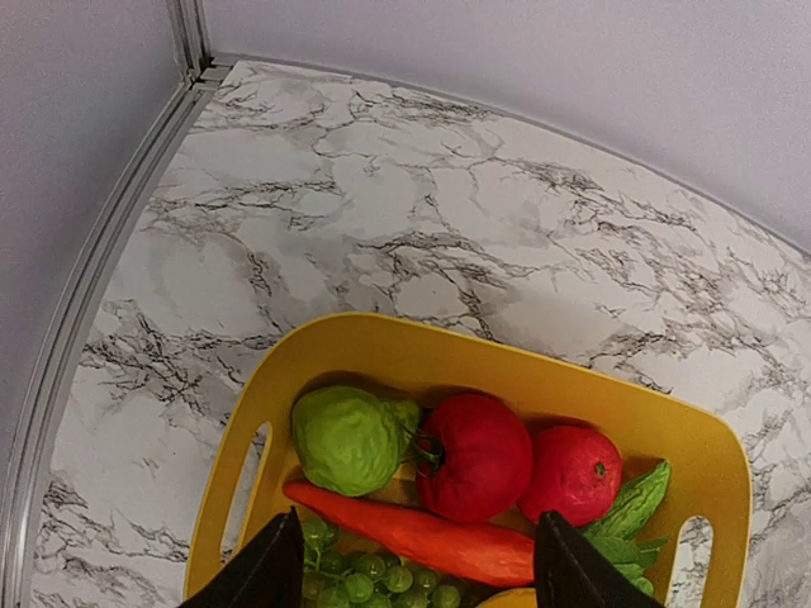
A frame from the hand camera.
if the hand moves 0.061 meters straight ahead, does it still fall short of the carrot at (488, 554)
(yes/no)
yes

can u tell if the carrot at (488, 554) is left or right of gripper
right

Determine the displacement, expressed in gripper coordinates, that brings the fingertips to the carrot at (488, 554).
0.045 meters right, 0.146 meters down and 0.088 meters forward

